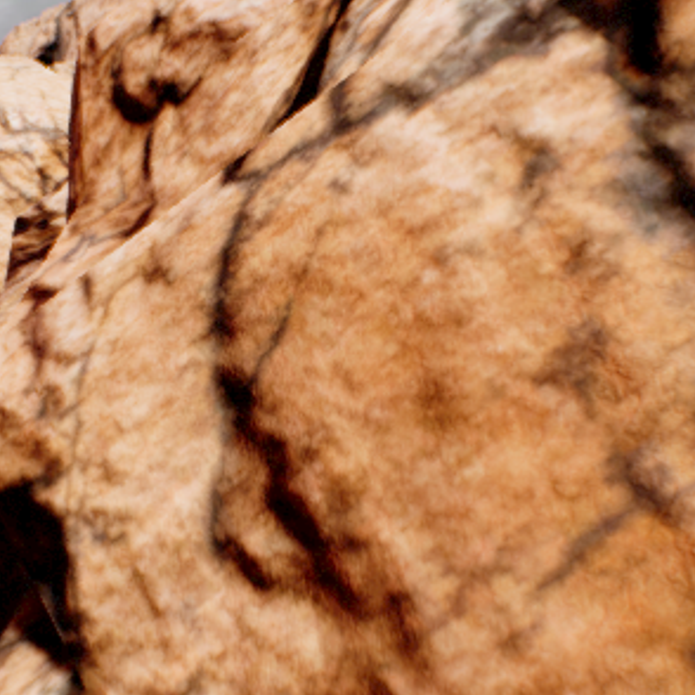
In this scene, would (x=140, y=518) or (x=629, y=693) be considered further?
(x=140, y=518)

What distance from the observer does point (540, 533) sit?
351 centimetres

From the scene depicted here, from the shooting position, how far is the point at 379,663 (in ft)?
12.7

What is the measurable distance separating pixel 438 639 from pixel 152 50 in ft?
20.3

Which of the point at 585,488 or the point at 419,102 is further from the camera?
the point at 419,102

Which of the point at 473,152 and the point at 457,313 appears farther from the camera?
the point at 473,152

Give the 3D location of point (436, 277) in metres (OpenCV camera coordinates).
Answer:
(0.44, -0.37, 3.98)

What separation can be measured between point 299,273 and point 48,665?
10.2 feet

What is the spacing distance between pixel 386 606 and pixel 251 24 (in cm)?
529

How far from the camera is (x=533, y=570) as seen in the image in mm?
3508

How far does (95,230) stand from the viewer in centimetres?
693

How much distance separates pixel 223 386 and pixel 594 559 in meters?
2.25

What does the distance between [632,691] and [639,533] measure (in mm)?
625

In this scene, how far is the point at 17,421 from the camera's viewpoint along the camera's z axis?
5340mm

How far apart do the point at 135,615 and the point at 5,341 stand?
268 centimetres

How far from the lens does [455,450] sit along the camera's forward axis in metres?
3.77

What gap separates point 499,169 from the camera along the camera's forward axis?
13.2 ft

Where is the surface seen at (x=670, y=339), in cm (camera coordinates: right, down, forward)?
(135, -5, 337)

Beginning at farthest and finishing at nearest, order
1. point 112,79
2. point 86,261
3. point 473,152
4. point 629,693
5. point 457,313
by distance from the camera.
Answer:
point 112,79 > point 86,261 > point 473,152 > point 457,313 > point 629,693

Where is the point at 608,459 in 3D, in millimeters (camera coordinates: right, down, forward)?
(1097, 468, 3380)

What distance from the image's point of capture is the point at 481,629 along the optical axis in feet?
11.8

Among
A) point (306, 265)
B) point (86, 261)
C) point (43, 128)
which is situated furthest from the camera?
point (43, 128)

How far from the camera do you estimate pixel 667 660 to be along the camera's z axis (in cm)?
318
